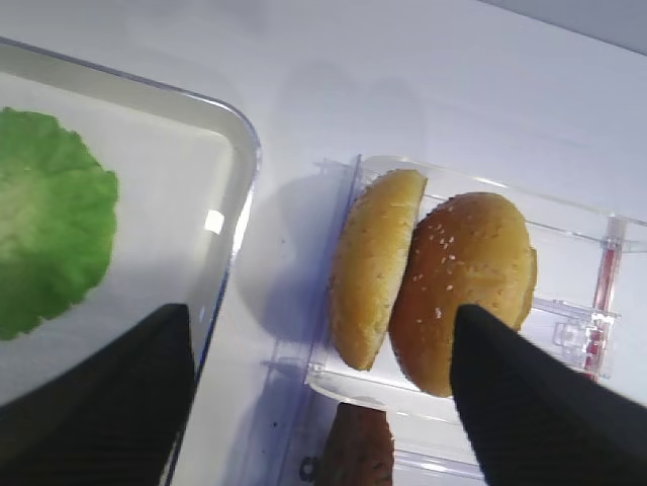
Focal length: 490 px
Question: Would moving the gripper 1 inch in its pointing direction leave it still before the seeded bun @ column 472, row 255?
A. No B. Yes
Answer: B. Yes

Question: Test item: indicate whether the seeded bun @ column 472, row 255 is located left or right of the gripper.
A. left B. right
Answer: B. right

